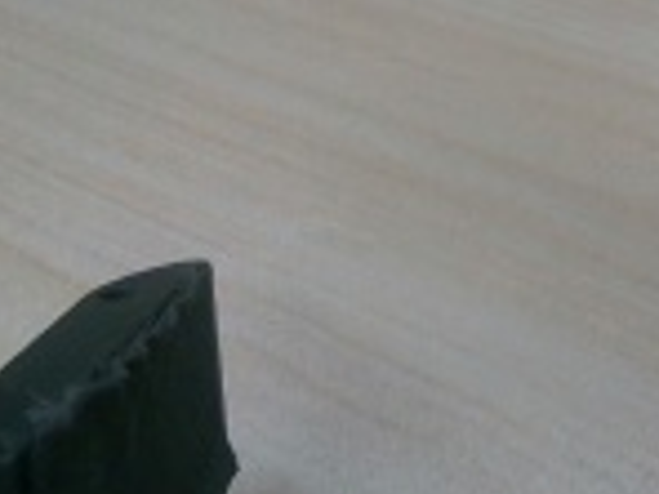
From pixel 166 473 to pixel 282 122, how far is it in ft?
0.239

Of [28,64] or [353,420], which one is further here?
[28,64]

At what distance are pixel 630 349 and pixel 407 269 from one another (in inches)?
1.19

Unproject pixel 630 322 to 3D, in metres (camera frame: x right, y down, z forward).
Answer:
(0.036, 0.009, 0.114)

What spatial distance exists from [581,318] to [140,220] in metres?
0.062

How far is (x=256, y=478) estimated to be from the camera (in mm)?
112

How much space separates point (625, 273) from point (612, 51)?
0.040m

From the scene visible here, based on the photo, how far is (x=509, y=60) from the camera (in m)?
0.144

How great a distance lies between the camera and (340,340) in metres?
0.121

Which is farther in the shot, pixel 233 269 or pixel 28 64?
pixel 28 64

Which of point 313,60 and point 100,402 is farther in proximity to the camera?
point 313,60

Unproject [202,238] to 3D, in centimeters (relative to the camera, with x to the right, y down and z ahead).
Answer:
(-1.6, -0.1, 13.5)

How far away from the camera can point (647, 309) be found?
0.375 feet

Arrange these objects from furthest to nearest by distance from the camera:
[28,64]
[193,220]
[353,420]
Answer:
[28,64], [193,220], [353,420]

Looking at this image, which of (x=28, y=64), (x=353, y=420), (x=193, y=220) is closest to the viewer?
(x=353, y=420)

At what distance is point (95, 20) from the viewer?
0.166 metres

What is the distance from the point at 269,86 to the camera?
0.150 metres

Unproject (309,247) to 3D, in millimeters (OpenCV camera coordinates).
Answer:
(-2, 0, 130)

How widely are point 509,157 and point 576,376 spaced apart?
0.035 meters

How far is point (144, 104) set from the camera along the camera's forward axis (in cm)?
15.2

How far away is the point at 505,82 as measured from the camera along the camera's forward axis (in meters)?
0.141

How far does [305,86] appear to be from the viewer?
0.487ft

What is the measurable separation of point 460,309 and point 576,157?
0.029m
